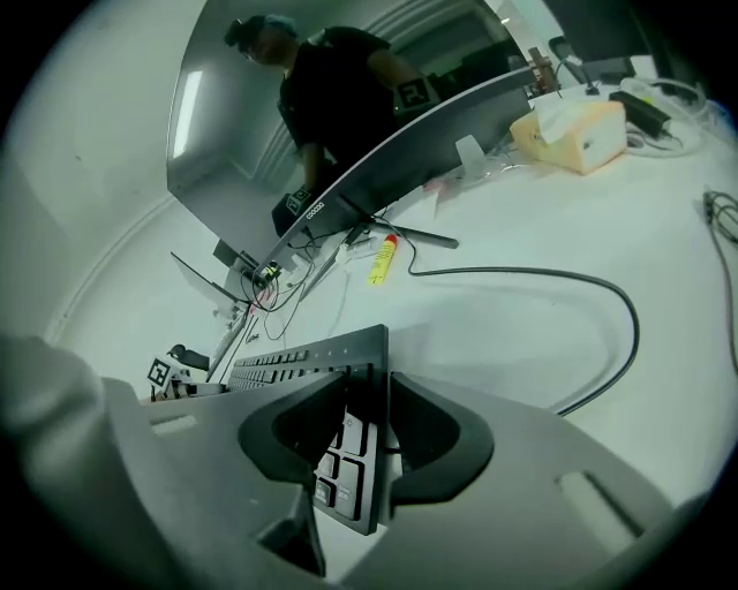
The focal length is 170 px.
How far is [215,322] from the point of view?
6.318 feet

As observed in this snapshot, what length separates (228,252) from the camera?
0.991 metres

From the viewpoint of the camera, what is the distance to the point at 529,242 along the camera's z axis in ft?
0.531

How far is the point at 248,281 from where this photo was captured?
0.906 m

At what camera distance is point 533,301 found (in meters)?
0.133
